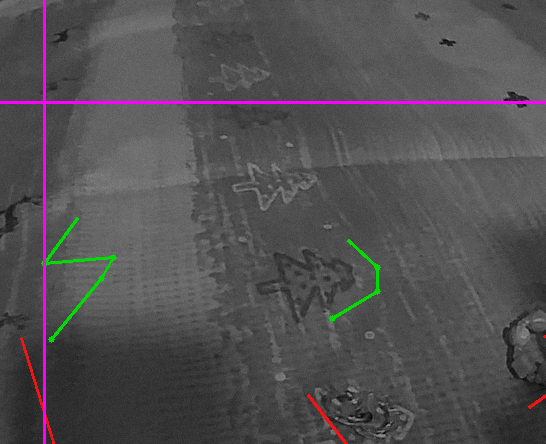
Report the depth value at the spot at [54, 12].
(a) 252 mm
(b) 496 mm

b

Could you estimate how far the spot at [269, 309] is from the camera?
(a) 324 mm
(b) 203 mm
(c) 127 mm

b

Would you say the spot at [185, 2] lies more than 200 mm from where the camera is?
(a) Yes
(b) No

a

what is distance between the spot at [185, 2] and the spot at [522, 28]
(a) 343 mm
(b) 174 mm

a

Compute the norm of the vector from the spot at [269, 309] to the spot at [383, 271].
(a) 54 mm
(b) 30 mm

a

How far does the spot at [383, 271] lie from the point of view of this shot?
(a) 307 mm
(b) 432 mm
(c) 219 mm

c

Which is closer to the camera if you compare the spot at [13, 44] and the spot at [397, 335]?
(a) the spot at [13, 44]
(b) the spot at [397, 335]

b

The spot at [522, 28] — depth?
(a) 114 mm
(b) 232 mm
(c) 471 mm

c

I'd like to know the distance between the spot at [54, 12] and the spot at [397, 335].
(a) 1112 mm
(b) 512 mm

b

